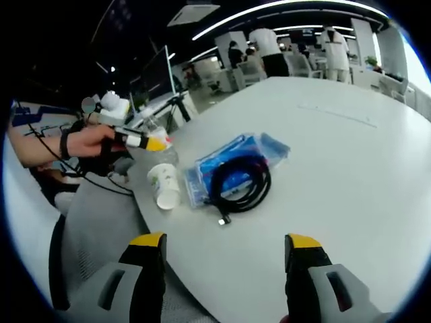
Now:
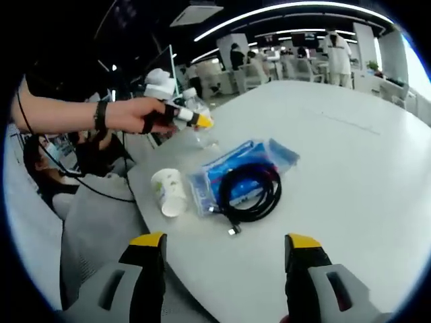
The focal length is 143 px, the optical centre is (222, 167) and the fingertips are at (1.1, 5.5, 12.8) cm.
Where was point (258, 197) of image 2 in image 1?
[248, 188]
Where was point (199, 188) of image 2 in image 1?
[192, 182]
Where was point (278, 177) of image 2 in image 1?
[268, 169]
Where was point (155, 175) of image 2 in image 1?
[151, 171]
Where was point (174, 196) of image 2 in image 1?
[168, 189]
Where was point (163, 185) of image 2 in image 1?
[158, 179]
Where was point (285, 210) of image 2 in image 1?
[275, 201]
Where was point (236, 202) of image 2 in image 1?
[227, 194]
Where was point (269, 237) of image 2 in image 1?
[259, 227]
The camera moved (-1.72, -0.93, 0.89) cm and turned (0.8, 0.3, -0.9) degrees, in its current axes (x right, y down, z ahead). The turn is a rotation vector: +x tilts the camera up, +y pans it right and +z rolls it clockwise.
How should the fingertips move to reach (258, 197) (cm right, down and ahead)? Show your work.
Match in image 1: (248, 188)
Lens distortion: too large to triangulate
Depth by eye ≈ 23.1 cm
Right of the camera ≈ 6.2 cm
Down from the camera ≈ 5.1 cm
Offset = (right, down, depth) − fingertips = (6.2, 5.1, 23.1) − (1.1, 5.5, 12.8) = (5.1, -0.4, 10.3) cm
Between the fingers? no
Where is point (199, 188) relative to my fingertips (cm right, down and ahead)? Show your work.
Match in image 1: (192, 182)
Lens distortion: small
With the camera's turn undone = (192, 182) rotated by (-0.8, -0.3, 0.9) degrees = (191, 184)
Parallax in x = 191 − 199 = -8 px, too small to triangulate
Depth by eye ≈ 27.1 cm
Right of the camera = (x − centre x) × depth ÷ focal length = (199 − 222) × 27.1 ÷ 143 = -4.4 cm
Down from the camera = (y − centre y) × depth ÷ focal length = (188 − 167) × 27.1 ÷ 143 = 4.0 cm
Offset = (right, down, depth) − fingertips = (-4.4, 4.0, 27.1) − (1.1, 5.5, 12.8) = (-5.5, -1.5, 14.3) cm
Between the fingers? no
